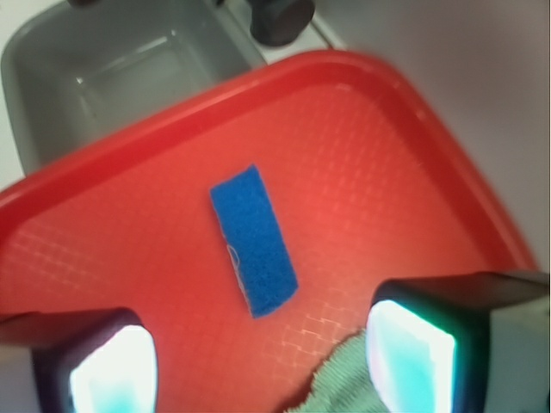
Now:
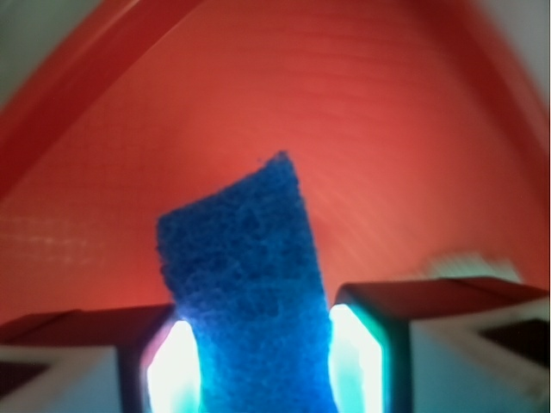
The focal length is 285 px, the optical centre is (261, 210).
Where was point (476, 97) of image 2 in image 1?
[460, 210]
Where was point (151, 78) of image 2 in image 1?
[229, 136]
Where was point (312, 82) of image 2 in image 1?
[340, 170]
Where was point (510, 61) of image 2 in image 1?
[490, 187]
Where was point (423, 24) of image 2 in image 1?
[427, 151]
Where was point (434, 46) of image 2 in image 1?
[433, 167]
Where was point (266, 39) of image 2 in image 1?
[315, 134]
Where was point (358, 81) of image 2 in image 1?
[373, 178]
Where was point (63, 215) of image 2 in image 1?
[125, 209]
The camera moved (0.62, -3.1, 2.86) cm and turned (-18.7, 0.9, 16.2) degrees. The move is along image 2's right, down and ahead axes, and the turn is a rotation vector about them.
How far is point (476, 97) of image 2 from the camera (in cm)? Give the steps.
Same point in image 1: (460, 210)
Lens distortion: too large to triangulate
Depth: about 11.4 cm
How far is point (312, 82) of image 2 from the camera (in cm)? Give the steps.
Same point in image 1: (340, 170)
Lens distortion: small
With the camera's turn undone = (340, 170) rotated by (18.7, -0.9, -16.2) degrees = (314, 45)
Shift in y = 45 - 82 = -37 px
Pixels from centre = 45 - 210 = -165 px
Depth = (focal length * move down - pixels from centre * move ahead) / shift = (285 * (-3.1) - (-165) * 2.86) / (-37) = (-883.5 - (-471.9)) / (-37) = -411.6 / (-37) = 11.1 cm
